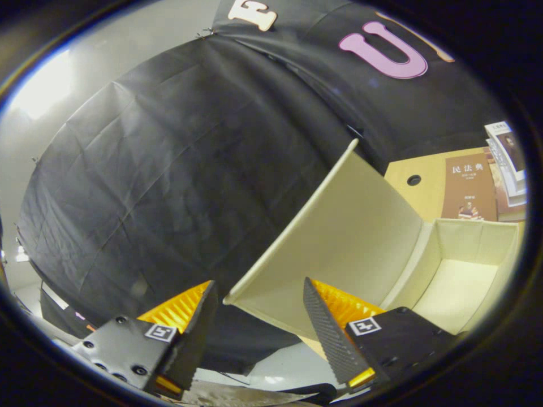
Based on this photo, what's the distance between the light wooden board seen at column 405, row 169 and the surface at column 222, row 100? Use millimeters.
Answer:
806
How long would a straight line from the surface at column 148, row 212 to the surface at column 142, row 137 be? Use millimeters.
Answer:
331
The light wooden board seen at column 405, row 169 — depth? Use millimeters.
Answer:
597
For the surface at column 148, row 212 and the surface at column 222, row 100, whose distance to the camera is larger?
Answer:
surface at column 222, row 100
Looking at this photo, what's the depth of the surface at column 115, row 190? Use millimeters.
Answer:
499
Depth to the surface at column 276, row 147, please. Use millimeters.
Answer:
696
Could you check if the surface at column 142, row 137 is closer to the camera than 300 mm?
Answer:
No
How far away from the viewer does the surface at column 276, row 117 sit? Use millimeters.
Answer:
700
